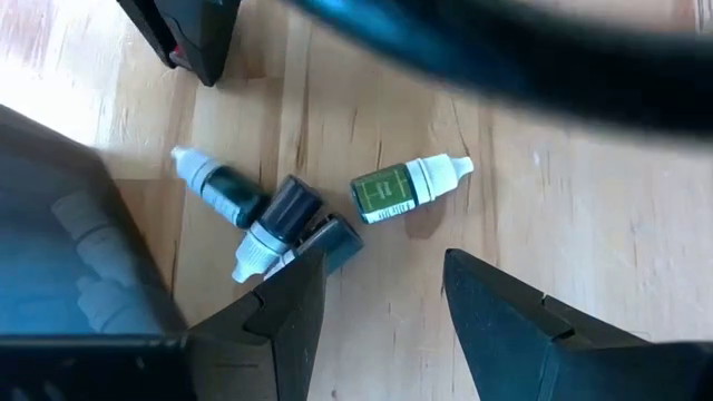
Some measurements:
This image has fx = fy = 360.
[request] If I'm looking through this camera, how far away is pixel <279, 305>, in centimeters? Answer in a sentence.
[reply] From the viewpoint of this photo, pixel <279, 305> is 6.8 centimeters away.
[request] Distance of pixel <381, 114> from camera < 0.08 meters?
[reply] No.
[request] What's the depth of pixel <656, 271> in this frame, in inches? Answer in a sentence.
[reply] The z-distance from the camera to pixel <656, 271> is 5.4 inches.
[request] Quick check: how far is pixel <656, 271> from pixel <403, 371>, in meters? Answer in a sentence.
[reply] The segment joining pixel <656, 271> and pixel <403, 371> has a length of 0.106 meters.
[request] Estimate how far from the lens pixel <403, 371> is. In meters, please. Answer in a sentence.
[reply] The depth of pixel <403, 371> is 0.145 meters.
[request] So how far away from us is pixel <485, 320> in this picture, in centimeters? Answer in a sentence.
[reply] The range from the camera to pixel <485, 320> is 8.0 centimeters.
